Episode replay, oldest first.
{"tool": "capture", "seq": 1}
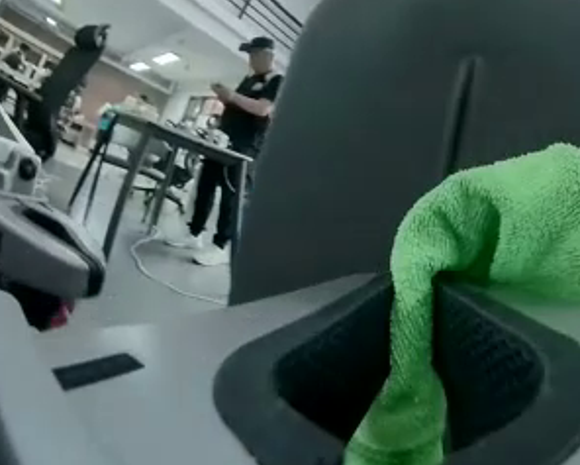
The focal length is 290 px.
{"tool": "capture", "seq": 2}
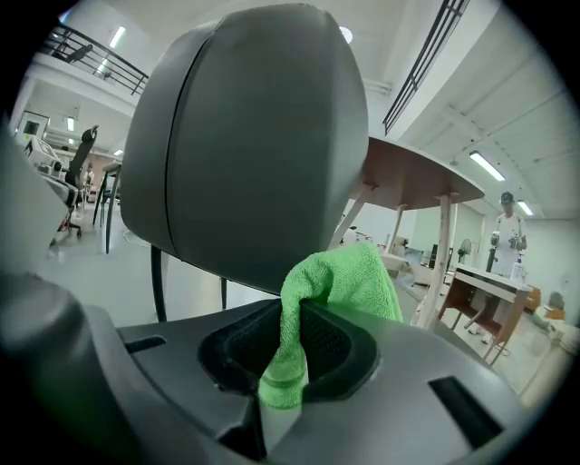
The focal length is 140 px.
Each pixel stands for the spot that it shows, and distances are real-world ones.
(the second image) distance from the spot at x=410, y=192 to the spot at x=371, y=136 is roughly 34.8 centimetres
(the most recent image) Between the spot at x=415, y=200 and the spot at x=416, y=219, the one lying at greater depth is the spot at x=416, y=219.
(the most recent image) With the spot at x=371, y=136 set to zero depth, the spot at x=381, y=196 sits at 35.5 centimetres.
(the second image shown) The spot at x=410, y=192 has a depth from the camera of 43.3 centimetres.
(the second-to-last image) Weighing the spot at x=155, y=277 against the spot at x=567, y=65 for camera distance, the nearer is the spot at x=567, y=65.
